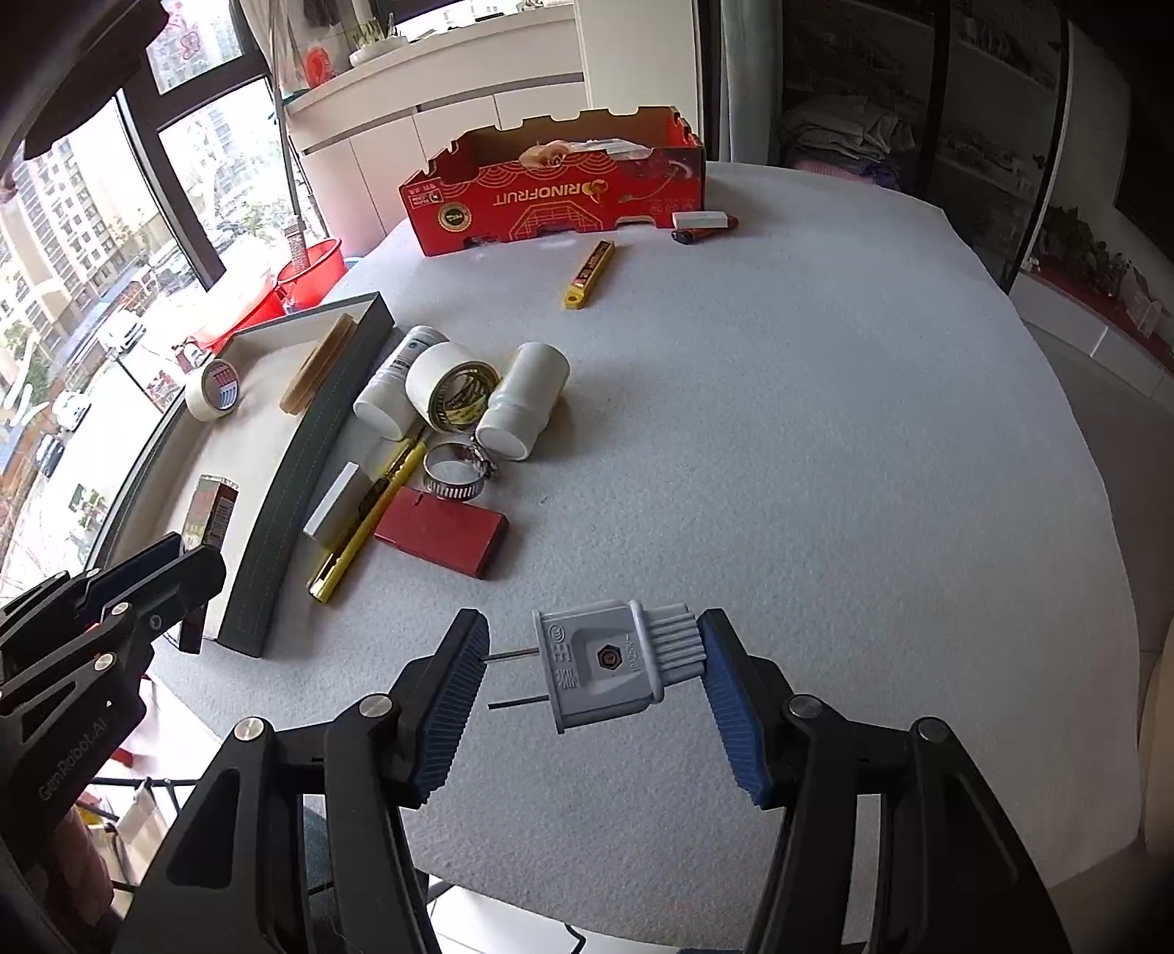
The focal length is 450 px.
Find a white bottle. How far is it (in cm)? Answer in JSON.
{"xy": [519, 409], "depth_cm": 22.6}
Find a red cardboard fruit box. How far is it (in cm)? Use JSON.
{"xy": [475, 194], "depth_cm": 34.4}
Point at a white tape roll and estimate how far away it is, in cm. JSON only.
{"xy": [213, 385], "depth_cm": 30.1}
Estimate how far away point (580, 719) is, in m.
0.10
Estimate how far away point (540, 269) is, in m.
0.36
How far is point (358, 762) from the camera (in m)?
0.06
